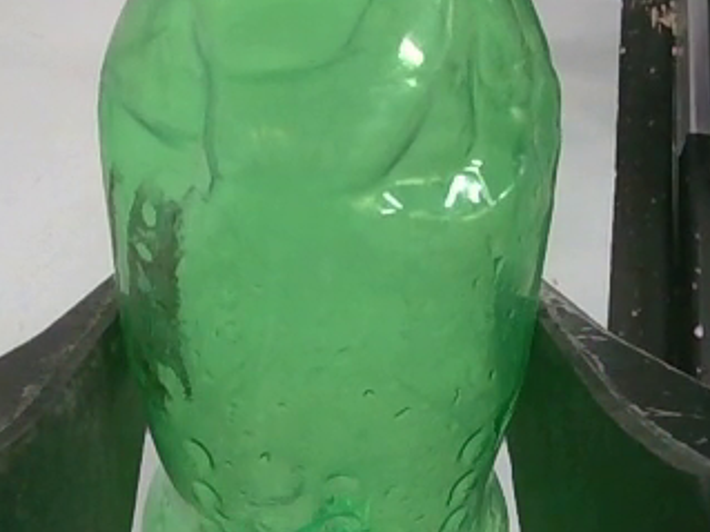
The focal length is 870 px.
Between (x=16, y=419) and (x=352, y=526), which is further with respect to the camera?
(x=352, y=526)

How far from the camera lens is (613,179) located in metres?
0.38

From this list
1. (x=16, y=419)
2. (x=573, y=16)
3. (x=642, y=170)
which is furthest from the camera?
(x=573, y=16)

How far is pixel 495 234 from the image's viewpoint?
0.344 feet

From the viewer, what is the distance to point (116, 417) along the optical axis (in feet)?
0.40

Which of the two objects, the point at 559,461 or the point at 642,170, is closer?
the point at 559,461

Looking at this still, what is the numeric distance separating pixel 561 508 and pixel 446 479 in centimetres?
1.6

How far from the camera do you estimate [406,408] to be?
0.11 m

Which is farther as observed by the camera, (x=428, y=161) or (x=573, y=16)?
(x=573, y=16)

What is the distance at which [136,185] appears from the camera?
104 millimetres

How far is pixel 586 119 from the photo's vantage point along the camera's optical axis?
0.40 metres

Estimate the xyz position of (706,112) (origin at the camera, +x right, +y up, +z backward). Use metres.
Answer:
(0.162, 0.071, -0.396)

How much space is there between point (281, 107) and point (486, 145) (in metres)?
0.02

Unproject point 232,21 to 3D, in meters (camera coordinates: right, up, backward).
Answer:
(-0.013, 0.027, -0.093)

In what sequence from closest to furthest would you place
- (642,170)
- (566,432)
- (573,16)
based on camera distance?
(566,432)
(642,170)
(573,16)

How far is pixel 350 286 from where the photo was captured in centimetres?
10.1

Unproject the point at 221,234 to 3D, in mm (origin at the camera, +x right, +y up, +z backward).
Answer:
(-15, 4, -100)

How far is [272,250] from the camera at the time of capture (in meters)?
0.10

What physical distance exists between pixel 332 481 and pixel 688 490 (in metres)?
0.05

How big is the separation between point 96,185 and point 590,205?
8.52 inches

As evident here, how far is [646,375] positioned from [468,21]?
4.5 cm

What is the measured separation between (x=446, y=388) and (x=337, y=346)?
16 millimetres

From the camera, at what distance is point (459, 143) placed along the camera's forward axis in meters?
0.10
